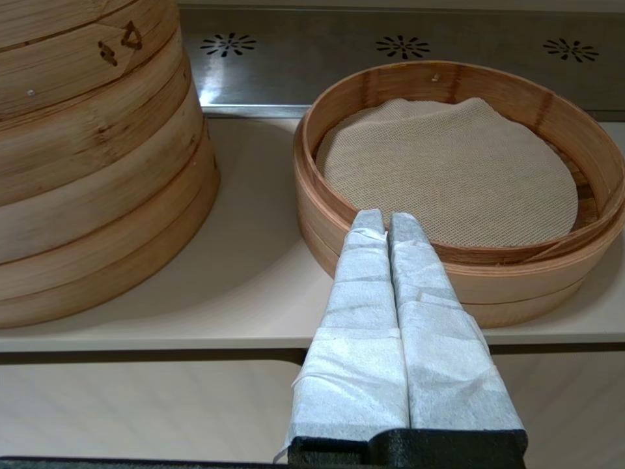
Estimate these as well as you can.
farther of the spot at pixel 291,69 and the spot at pixel 516,268	the spot at pixel 291,69
range to the spot at pixel 591,318	12 inches
the spot at pixel 261,251 distance to camera	15 inches
the spot at pixel 330,269 camera depth	13 inches
estimated depth of the spot at pixel 620,365	13 inches
viewer distance to the spot at pixel 171,258	15 inches
